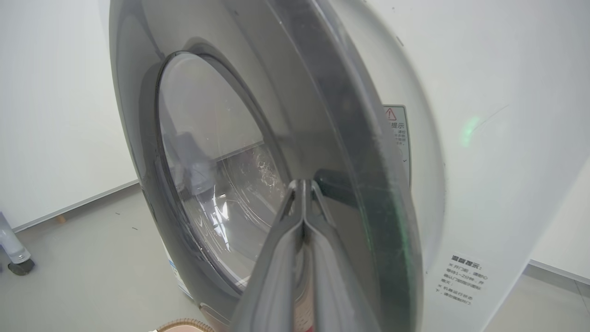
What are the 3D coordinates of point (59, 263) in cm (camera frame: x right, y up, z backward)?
(-68.8, -29.1, -63.1)

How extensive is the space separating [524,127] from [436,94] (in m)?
0.046

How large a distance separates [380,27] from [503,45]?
2.47 inches

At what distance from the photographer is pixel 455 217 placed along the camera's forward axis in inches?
5.80

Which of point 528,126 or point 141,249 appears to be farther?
point 141,249

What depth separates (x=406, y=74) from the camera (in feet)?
0.444

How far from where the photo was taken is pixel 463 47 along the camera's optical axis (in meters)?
0.116

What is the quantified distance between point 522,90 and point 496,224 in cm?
8.0

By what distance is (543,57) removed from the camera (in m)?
0.101

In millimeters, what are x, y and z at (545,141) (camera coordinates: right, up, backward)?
(131, 12, -111)

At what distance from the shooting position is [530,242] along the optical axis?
0.129m

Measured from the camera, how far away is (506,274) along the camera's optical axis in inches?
5.60

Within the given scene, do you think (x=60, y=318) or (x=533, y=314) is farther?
(x=533, y=314)

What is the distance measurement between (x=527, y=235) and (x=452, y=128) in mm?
79

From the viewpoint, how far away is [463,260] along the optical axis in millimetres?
154

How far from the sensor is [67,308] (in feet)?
1.718
